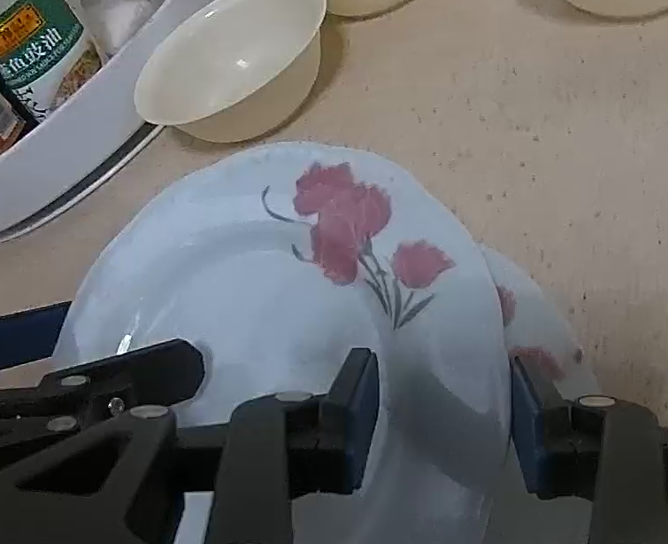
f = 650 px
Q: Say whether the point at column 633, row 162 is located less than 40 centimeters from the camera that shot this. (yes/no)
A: yes
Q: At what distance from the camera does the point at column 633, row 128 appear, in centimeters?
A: 24.8 centimeters
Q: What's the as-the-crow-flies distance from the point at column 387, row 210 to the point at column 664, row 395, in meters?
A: 0.104 meters
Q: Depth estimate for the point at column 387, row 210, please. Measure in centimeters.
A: 16.9 centimeters
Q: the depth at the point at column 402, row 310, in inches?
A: 6.2 inches
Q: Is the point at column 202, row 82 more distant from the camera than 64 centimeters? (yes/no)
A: no
